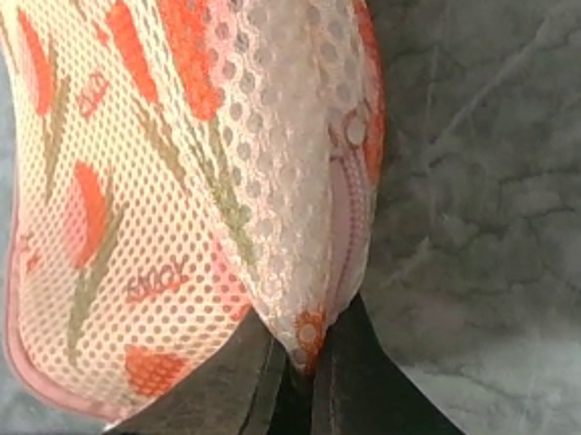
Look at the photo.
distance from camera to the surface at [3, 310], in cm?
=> 41.8cm
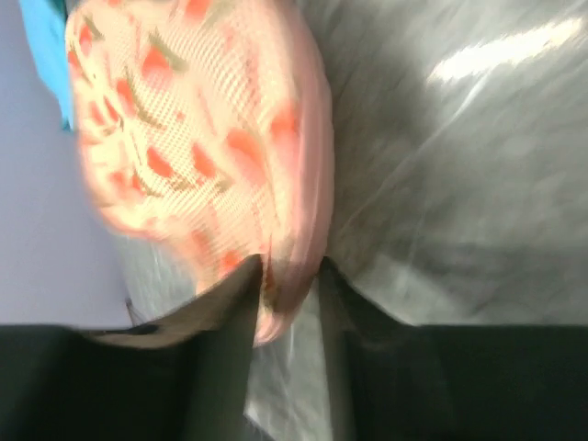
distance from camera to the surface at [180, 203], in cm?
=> 20.7cm
